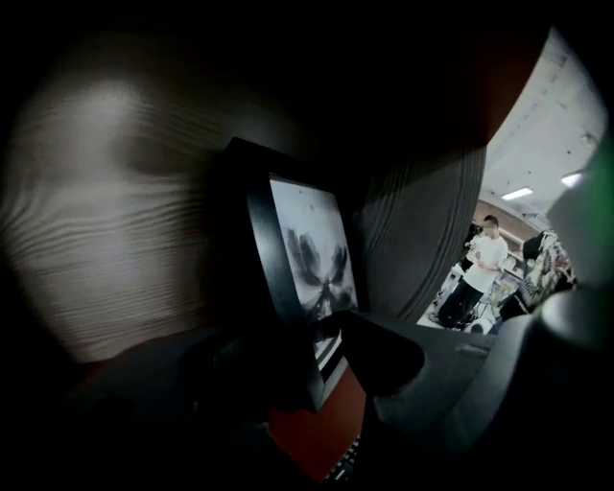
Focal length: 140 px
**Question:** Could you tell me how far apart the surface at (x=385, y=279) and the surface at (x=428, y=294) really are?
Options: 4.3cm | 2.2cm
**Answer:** 4.3cm

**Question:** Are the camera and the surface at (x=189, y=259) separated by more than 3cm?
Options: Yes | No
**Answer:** Yes

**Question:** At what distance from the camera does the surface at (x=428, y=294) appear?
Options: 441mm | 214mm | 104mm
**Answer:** 104mm

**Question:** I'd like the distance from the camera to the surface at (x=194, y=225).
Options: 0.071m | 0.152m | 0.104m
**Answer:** 0.071m

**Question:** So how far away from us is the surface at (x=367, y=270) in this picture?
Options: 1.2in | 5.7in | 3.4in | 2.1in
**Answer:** 5.7in

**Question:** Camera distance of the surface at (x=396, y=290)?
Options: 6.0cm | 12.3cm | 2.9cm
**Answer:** 12.3cm

